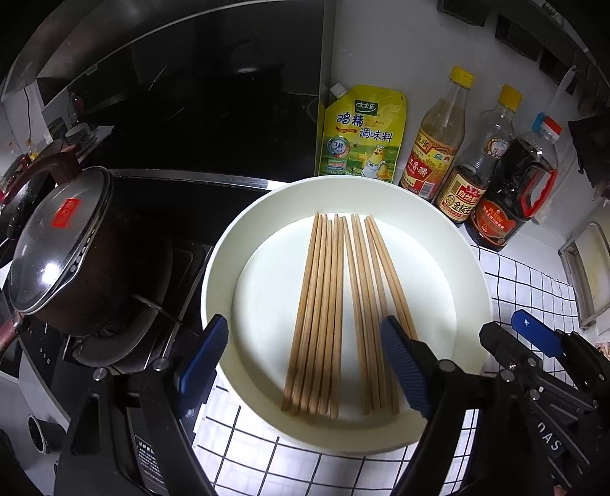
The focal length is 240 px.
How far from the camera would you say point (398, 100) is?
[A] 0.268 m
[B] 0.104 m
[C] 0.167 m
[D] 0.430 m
A
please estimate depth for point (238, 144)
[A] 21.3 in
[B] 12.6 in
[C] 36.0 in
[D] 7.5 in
B
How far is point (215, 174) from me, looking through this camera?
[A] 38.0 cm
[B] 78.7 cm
A
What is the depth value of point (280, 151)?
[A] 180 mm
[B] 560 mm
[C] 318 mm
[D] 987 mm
C
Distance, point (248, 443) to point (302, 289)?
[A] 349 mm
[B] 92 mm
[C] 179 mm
C
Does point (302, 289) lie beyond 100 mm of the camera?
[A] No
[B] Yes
B
